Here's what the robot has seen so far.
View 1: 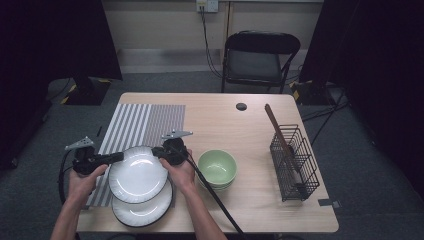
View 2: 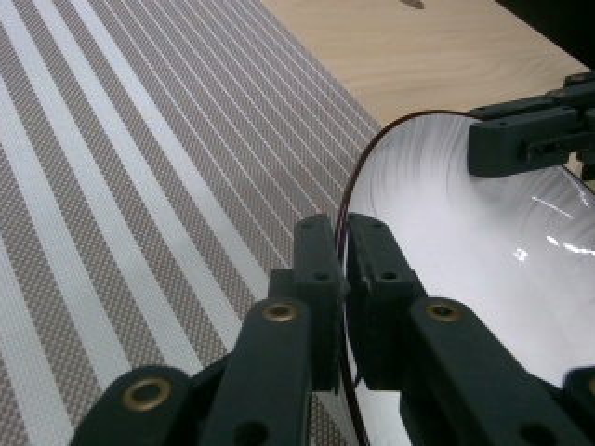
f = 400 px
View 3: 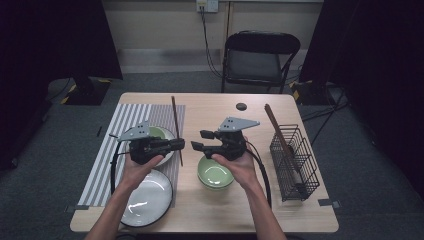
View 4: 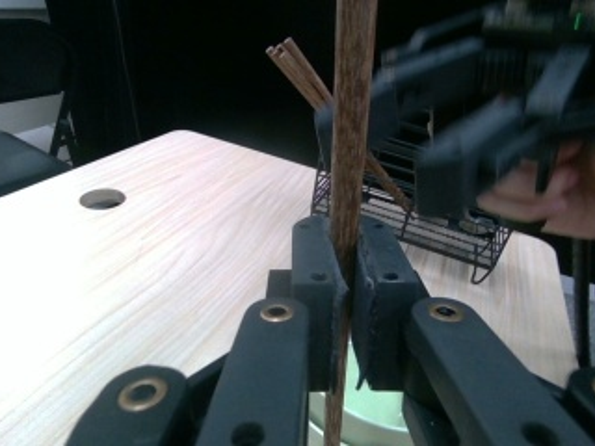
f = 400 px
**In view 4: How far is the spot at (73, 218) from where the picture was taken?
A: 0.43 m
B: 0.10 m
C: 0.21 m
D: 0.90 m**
A: 0.43 m

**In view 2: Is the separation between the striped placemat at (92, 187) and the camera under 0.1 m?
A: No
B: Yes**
A: No

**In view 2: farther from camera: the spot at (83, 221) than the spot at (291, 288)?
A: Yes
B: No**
A: Yes

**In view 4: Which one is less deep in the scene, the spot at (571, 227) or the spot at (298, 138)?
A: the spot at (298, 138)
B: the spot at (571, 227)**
B: the spot at (571, 227)

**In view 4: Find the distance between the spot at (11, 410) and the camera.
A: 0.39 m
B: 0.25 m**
B: 0.25 m

